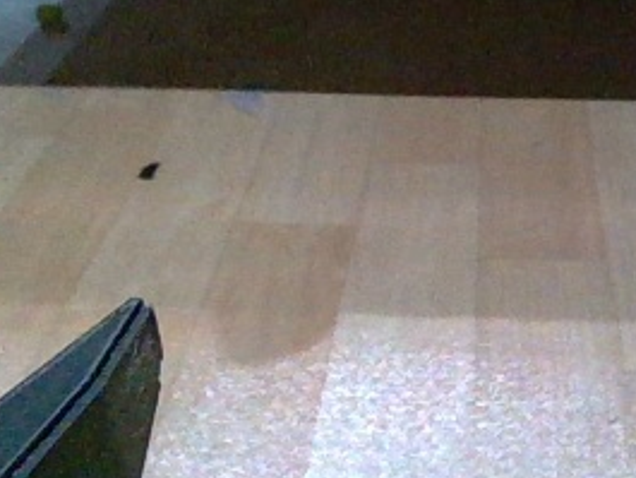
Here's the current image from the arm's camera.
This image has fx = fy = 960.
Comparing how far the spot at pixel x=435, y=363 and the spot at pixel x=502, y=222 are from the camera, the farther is the spot at pixel x=502, y=222.
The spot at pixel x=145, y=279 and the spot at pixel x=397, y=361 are 27.4 cm apart.
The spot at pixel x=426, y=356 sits 86.4 cm from the camera.
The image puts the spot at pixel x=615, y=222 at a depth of 97.4 cm.
